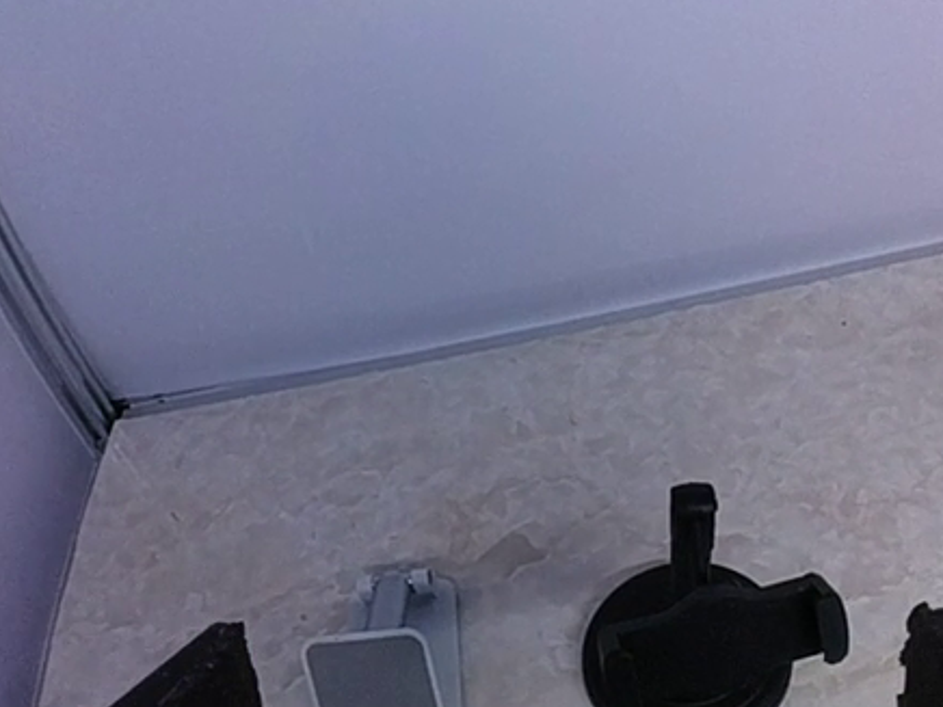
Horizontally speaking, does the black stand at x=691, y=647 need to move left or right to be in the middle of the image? left
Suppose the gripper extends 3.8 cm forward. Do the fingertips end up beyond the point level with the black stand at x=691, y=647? no
